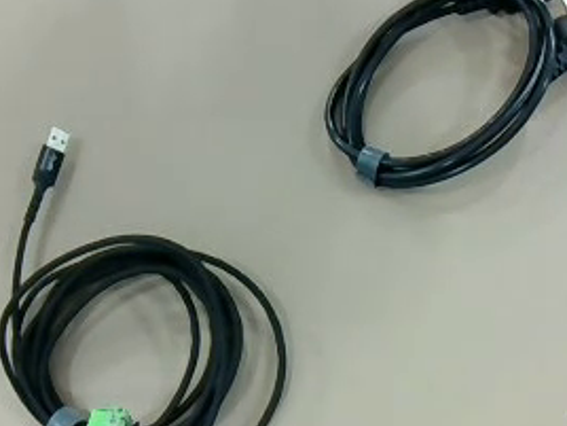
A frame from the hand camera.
> In this picture, how far from the camera is the larger coil near 66,416? Reply in plain English.
I'd say 14.8 inches.
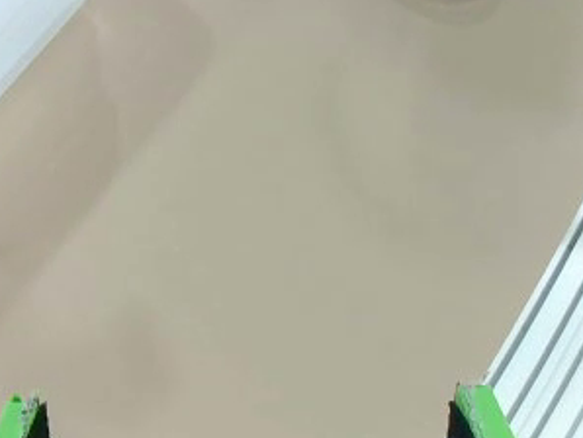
> In this picture, how far from the camera is the spot at pixel 370,251? Reply in plain English.
I'd say 18.4 inches.
